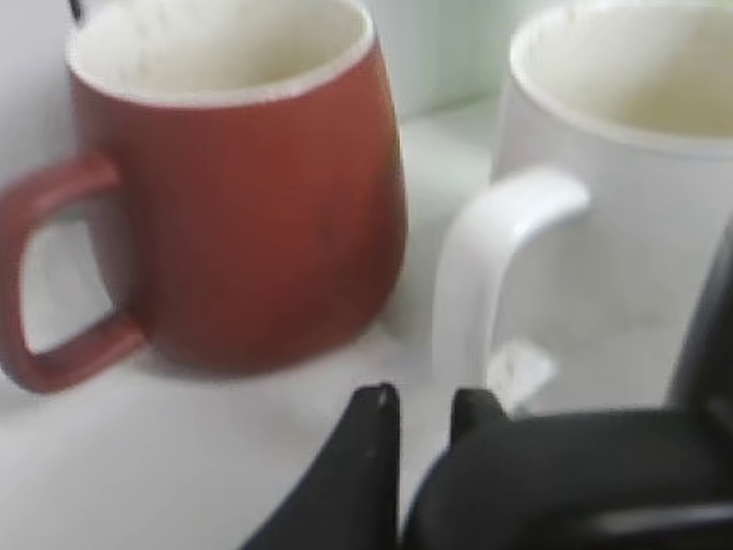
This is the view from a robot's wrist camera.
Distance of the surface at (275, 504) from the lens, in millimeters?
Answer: 203
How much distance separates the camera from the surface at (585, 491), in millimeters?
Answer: 70
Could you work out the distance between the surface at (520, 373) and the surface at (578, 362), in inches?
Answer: 0.5
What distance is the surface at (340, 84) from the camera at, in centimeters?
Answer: 19.7
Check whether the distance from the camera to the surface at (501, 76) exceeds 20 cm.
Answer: Yes
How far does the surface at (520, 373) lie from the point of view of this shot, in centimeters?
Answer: 19.7
